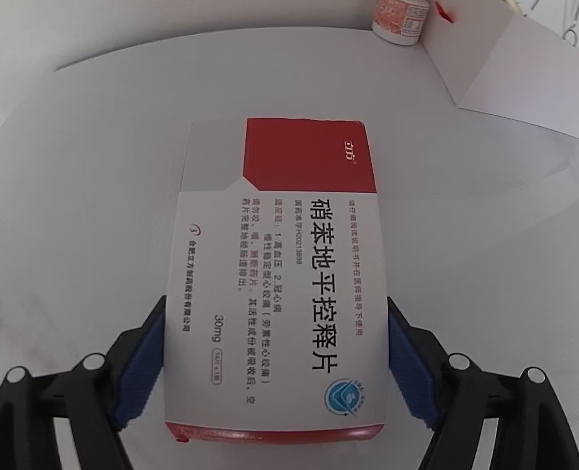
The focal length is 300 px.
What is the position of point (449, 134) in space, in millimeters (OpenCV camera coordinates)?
(127, -78, 201)

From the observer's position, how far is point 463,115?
0.212m

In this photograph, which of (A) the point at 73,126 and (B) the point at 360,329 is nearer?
(B) the point at 360,329

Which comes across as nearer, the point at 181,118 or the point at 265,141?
the point at 265,141

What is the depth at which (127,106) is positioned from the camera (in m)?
0.200

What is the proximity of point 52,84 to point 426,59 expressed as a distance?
403 millimetres

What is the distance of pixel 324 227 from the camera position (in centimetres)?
11.6

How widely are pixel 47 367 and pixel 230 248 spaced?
0.141m

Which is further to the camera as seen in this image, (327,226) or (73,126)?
(73,126)

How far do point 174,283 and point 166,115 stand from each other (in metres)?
0.147

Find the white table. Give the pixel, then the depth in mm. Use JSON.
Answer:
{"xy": [53, 184], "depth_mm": 170}

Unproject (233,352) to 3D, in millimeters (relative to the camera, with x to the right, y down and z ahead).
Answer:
(-19, 41, 97)

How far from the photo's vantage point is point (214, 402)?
0.089 meters

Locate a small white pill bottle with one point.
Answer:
(401, 9)

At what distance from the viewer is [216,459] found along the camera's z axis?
0.109 meters

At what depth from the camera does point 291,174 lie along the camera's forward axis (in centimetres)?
12.4

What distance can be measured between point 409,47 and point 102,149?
0.970 ft

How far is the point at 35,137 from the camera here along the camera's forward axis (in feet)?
0.626

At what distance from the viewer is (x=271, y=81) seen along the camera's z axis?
0.211 metres
